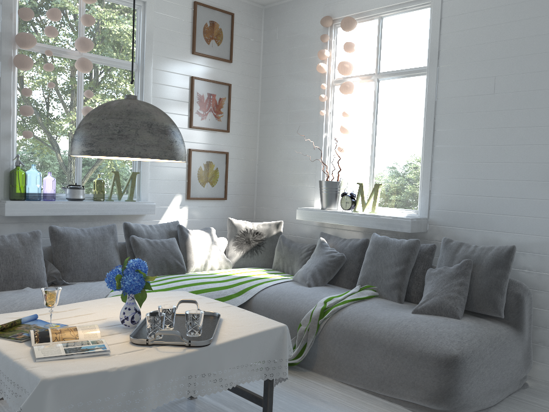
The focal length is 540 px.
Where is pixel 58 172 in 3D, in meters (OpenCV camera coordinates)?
(-2.09, -0.32, 5.30)

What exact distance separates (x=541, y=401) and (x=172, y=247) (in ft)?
11.3

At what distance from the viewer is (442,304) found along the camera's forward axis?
405 centimetres

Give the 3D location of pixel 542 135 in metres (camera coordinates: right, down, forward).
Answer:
(2.18, -0.57, 4.34)

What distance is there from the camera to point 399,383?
3.70 metres

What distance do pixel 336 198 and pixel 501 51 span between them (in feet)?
6.92

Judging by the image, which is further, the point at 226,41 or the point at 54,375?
the point at 226,41

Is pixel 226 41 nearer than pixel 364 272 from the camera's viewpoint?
No

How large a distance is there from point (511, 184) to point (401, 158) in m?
1.18

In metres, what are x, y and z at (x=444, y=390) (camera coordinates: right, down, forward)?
(1.11, 1.20, 3.47)

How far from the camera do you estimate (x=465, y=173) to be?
4.83 m

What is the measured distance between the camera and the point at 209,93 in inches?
249

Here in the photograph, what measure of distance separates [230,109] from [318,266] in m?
2.43

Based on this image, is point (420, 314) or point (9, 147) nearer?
point (420, 314)

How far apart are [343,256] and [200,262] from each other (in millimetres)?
1486

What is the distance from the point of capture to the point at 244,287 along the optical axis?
5083 mm

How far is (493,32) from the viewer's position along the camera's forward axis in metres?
4.65

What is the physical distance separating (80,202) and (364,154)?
2.92m

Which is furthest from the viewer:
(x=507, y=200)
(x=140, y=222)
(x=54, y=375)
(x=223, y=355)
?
(x=140, y=222)

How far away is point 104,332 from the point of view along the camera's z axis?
274cm

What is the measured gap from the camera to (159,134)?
2659 mm

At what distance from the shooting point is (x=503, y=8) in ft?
15.0

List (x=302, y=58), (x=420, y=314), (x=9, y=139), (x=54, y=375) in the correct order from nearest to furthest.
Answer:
(x=54, y=375)
(x=420, y=314)
(x=9, y=139)
(x=302, y=58)
